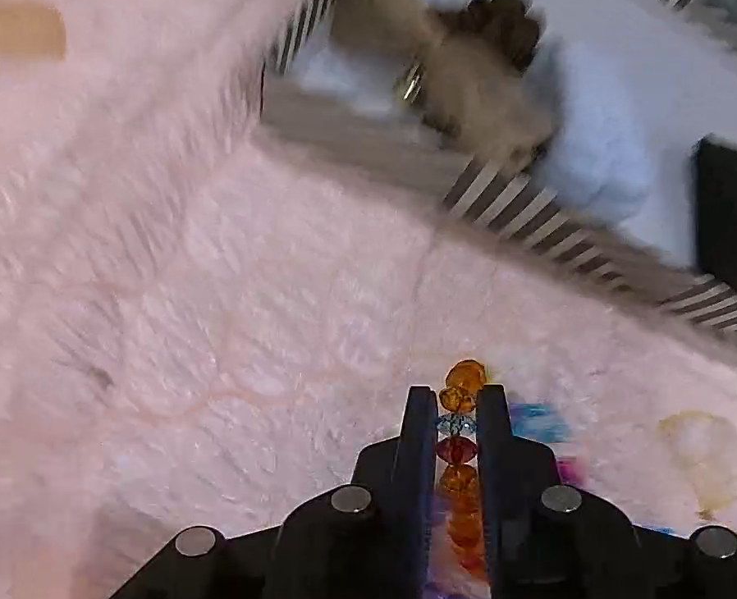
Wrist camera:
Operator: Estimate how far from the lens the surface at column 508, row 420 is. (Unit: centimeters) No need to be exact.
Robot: 11
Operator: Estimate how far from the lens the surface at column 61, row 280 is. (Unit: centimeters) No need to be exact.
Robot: 14
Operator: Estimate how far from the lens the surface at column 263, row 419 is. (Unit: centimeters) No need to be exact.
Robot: 14
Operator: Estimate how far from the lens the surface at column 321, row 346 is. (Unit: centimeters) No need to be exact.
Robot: 16
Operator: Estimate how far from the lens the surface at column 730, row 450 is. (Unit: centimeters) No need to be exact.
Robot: 17
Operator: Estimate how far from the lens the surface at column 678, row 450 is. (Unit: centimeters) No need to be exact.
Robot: 17
